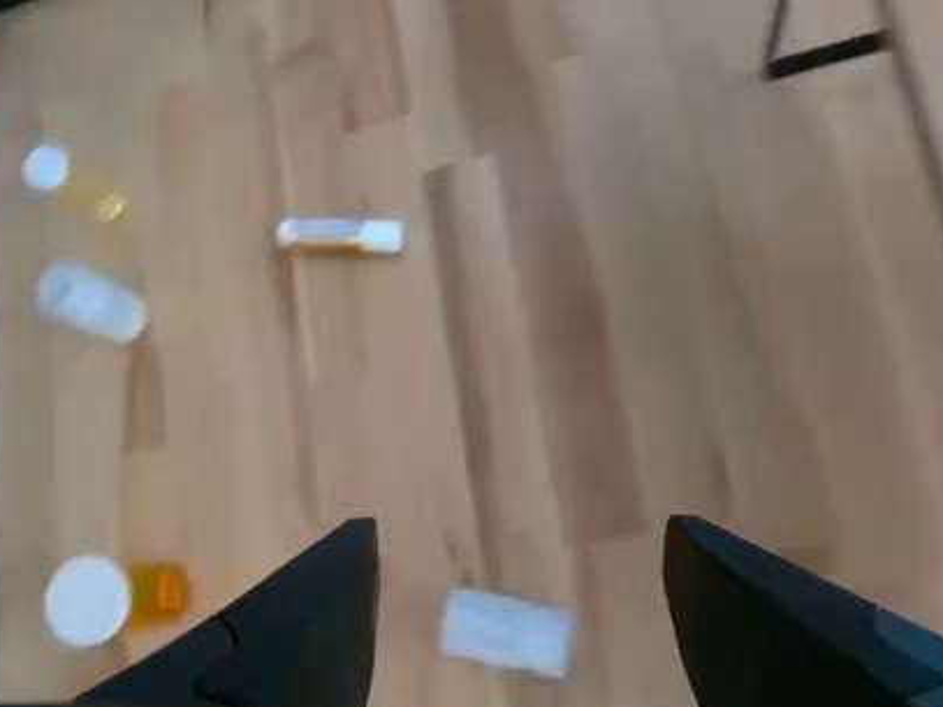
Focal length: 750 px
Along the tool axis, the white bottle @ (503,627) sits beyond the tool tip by 8.2 inches.
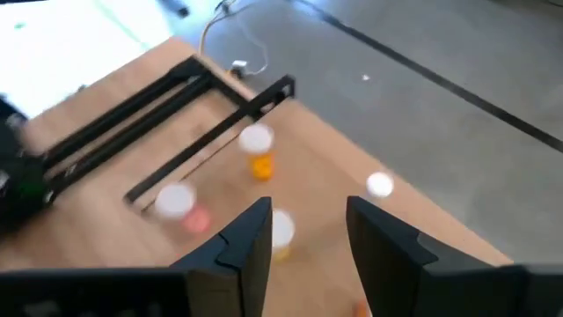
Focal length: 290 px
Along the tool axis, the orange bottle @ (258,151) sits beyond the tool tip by 4.7 inches.
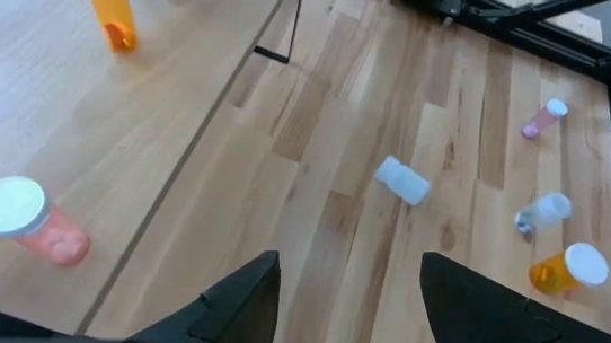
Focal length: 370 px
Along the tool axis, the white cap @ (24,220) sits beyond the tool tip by 1.8 inches.
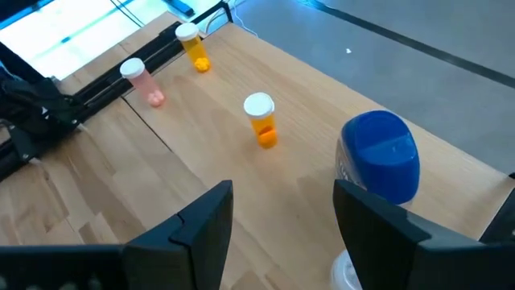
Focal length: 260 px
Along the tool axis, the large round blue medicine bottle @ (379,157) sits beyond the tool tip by 2.0 inches.
